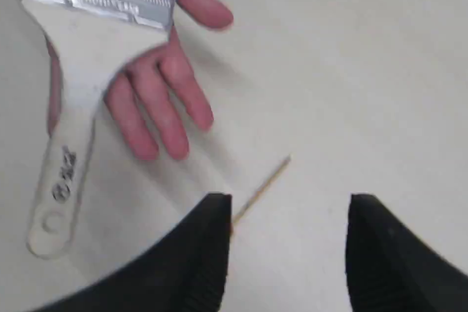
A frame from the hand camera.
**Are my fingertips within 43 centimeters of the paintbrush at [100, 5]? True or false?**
True

